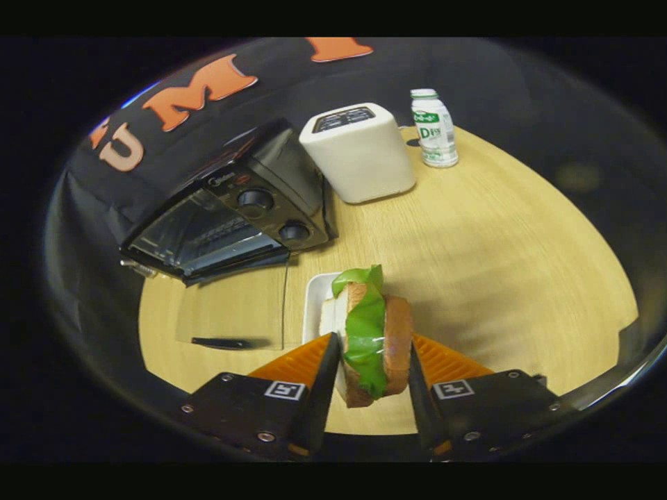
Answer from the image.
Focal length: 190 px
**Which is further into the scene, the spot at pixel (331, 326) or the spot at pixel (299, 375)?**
The spot at pixel (331, 326), by depth.

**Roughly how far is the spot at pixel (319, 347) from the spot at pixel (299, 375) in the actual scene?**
~35 mm

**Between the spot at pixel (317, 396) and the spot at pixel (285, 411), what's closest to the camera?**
the spot at pixel (285, 411)

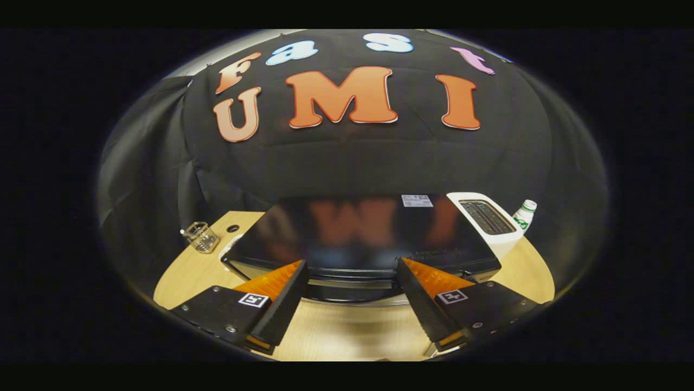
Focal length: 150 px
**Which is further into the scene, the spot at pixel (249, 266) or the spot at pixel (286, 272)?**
The spot at pixel (249, 266), by depth.

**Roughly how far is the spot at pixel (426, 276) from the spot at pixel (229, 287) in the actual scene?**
~455 mm

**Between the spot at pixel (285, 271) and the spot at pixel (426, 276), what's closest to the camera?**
the spot at pixel (426, 276)

